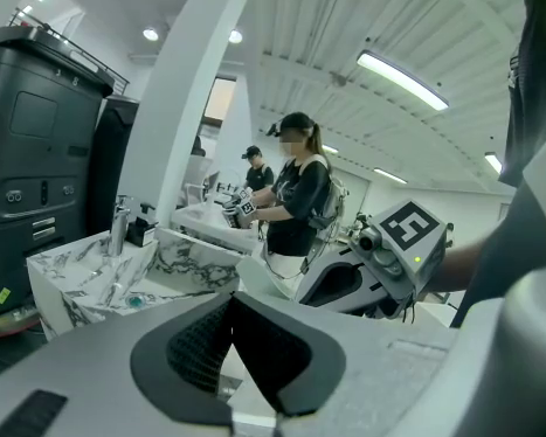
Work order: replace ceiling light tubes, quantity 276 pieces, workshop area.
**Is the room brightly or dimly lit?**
Brightly lit

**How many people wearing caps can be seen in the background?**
Two people wearing caps can be seen.

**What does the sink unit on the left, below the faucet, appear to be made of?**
It appears to be made of white marble or a marble-look material with dark veins.

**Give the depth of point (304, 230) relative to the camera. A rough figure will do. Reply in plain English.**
It's 1.0 m away.

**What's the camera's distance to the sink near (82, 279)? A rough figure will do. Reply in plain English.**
About 0.2 m from the camera.

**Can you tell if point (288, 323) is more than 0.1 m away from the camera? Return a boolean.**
false

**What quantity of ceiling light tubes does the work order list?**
276 pieces

